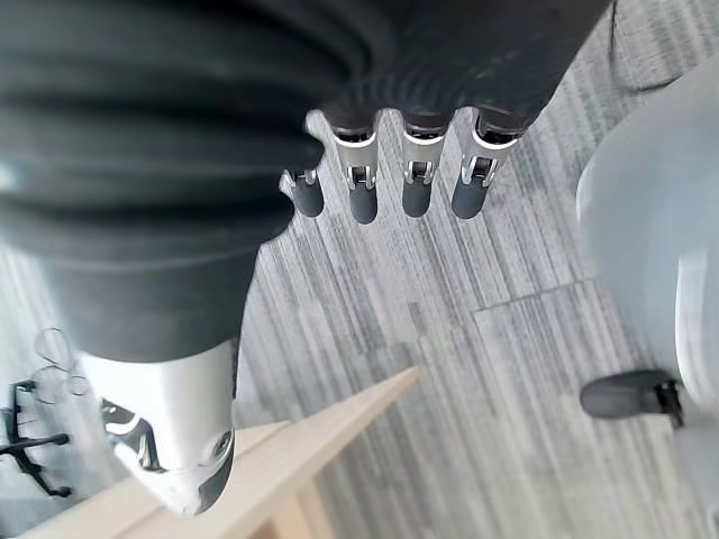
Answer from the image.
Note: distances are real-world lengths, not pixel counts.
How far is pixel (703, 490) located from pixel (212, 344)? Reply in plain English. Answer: My estimate is 75.8 cm.
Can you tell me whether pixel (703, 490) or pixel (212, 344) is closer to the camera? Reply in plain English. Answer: Going with pixel (212, 344).
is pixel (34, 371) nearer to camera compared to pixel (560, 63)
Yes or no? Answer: No
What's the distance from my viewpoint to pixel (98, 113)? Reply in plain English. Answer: Looks like 3.8 cm.
